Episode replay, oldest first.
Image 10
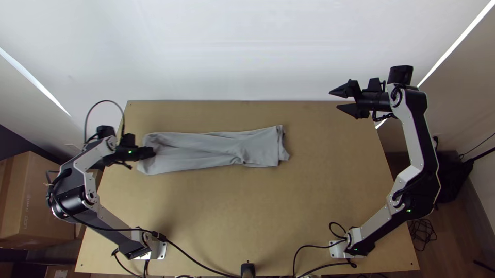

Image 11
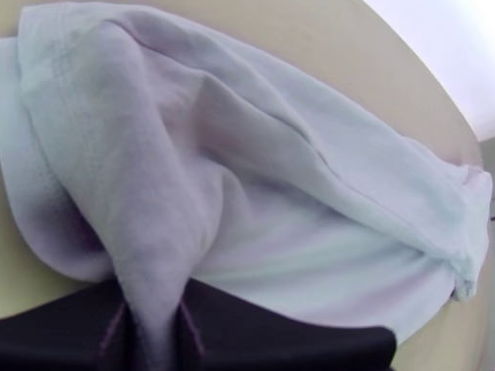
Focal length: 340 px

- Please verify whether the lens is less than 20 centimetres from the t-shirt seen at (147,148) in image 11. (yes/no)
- Yes
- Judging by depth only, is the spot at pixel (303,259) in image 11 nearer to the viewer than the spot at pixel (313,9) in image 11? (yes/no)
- Yes
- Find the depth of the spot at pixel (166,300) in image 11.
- 7.9 centimetres
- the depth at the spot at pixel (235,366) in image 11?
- 3.8 centimetres
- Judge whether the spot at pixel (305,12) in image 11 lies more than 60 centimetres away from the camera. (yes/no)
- No
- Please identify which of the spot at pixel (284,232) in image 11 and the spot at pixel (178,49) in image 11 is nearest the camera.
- The spot at pixel (178,49) in image 11
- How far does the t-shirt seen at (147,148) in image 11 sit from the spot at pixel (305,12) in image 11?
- 19.9 centimetres
